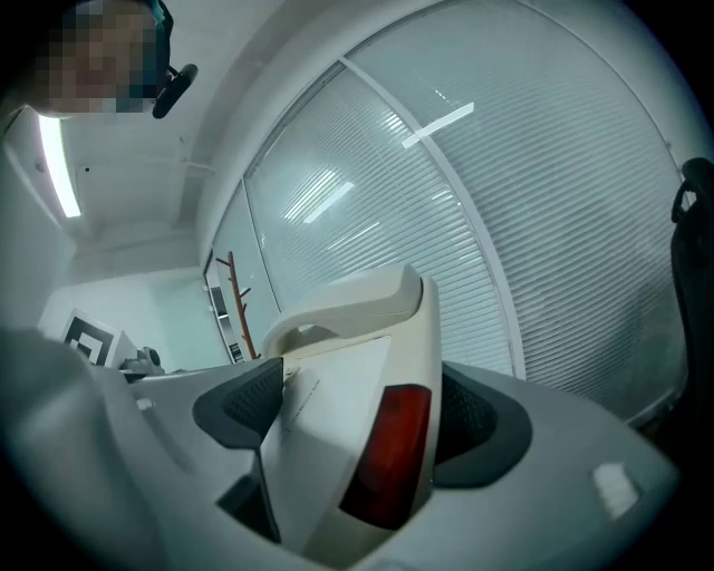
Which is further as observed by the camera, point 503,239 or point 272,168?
point 272,168

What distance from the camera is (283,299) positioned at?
104.3 cm

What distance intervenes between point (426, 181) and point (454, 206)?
135 mm

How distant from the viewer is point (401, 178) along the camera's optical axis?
561 mm

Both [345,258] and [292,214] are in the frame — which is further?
[292,214]

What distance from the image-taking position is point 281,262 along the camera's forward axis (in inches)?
39.47

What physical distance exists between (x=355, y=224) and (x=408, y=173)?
29.5 cm

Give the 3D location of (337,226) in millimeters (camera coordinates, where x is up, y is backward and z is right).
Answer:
(251, -745, -85)

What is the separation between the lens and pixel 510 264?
0.416 meters

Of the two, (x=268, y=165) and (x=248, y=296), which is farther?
(x=248, y=296)

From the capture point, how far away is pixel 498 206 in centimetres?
40.9

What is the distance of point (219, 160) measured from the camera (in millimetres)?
1441

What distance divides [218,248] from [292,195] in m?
1.511

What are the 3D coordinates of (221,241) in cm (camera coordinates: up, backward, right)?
(45.3, -156.7, -151.0)

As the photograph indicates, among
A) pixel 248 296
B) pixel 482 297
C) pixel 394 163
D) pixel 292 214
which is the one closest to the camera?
pixel 482 297

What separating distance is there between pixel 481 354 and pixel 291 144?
4.688 feet

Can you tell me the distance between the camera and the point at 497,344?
0.465m

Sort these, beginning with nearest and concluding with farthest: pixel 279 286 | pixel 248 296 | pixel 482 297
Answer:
1. pixel 482 297
2. pixel 279 286
3. pixel 248 296

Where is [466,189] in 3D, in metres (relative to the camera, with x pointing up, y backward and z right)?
(0.301, -0.448, 0.359)

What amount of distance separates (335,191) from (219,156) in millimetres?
2086

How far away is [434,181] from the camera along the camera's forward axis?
19.74 inches

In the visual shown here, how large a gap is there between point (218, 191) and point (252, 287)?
1.350 meters

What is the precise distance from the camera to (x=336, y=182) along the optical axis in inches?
27.91
